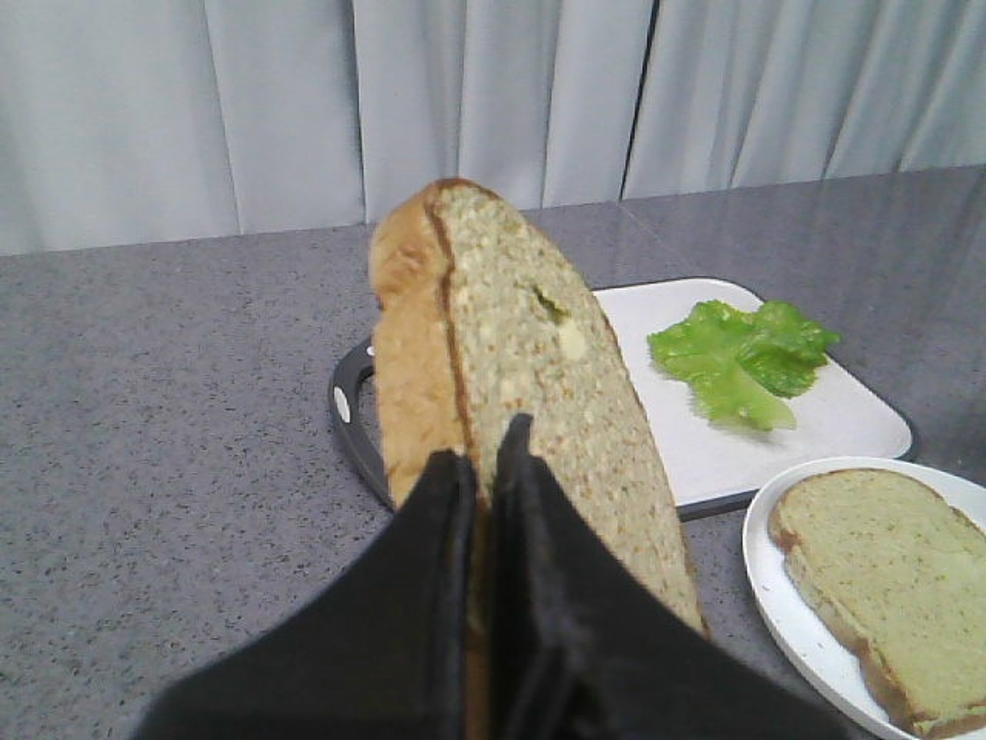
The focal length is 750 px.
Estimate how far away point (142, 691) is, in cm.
33.3
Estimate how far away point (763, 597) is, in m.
0.38
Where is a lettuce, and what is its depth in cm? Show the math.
Position in the image: (744, 361)
Opposite edges: (675, 324), (806, 389)
Size in the image = sqrt((806 - 675)**2 + (389 - 324)**2) = 146 px
True size ~ 10.5 cm
Depth = focal length * true size / size in the image = 750 * 10.5 / 146 = 53.9 cm
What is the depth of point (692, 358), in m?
0.54
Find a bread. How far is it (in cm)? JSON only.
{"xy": [885, 561], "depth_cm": 37.8}
